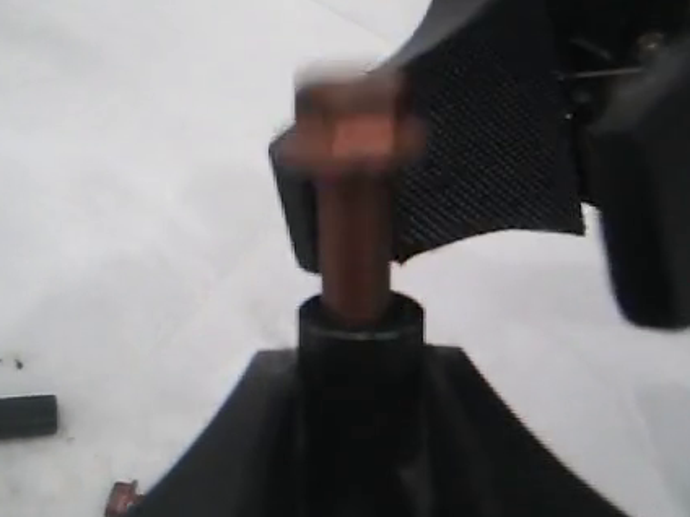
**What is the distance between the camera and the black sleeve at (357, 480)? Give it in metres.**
0.107

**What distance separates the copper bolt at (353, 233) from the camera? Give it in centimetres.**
9.8

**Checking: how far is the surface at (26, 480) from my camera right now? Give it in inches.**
13.7

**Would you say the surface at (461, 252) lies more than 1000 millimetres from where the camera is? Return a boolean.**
False

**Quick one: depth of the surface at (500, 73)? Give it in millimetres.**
162

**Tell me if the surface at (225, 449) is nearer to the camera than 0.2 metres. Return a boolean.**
True

